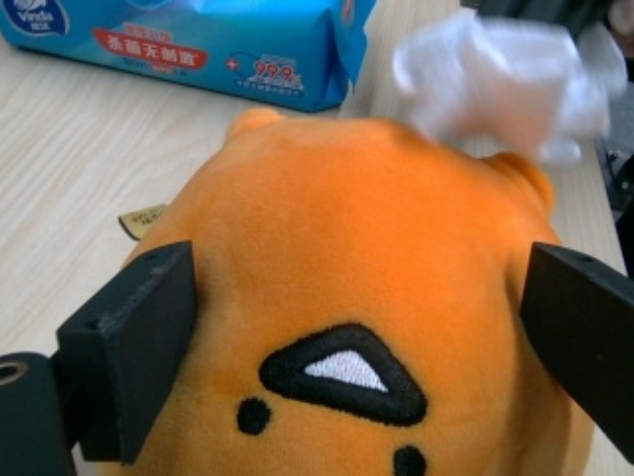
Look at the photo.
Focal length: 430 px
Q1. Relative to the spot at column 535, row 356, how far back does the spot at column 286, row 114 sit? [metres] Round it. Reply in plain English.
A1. by 0.16 metres

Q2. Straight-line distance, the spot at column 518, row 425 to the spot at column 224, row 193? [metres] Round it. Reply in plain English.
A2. Straight line: 0.08 metres.

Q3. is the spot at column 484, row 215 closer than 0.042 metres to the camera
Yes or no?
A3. No.

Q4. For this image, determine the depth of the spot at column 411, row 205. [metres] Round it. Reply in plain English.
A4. It's about 0.10 metres away.

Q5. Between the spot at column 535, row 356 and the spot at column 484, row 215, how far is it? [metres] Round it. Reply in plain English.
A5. 0.03 metres or so.

